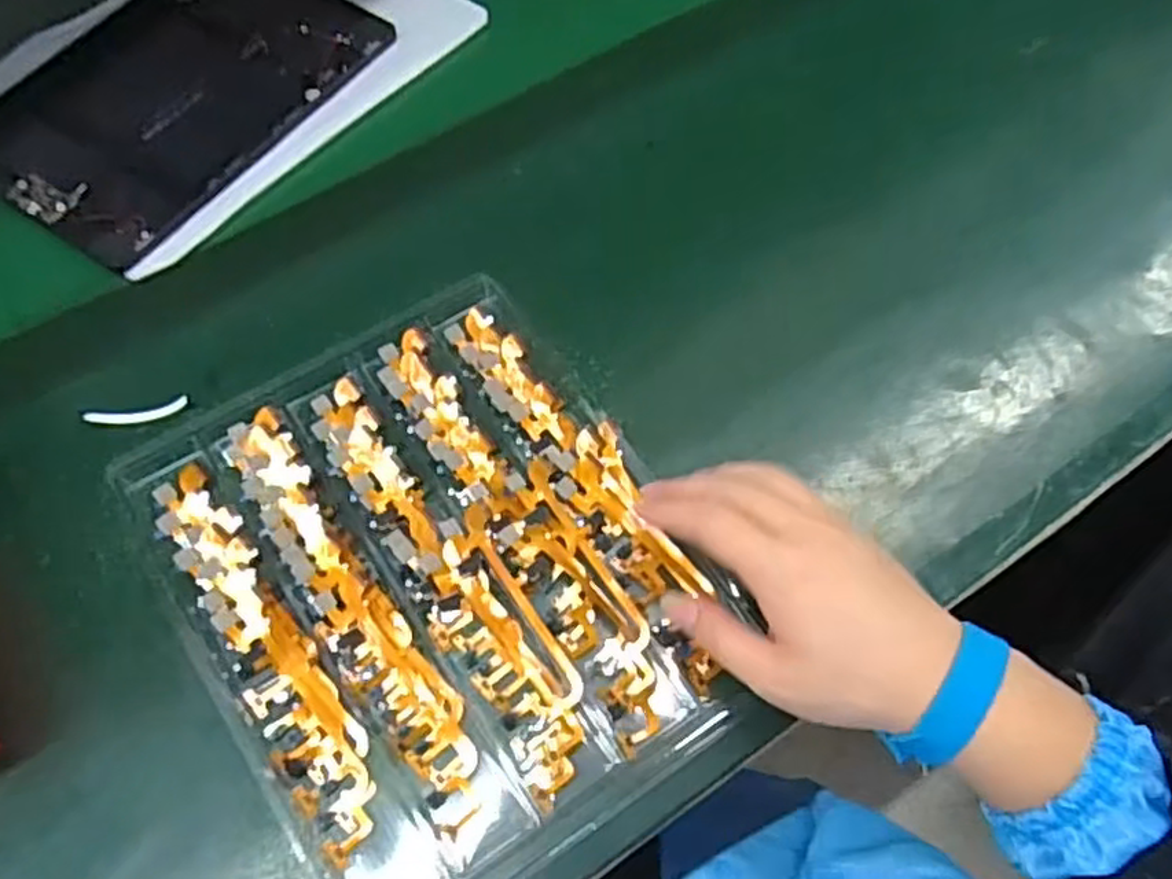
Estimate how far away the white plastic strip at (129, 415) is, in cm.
43.4
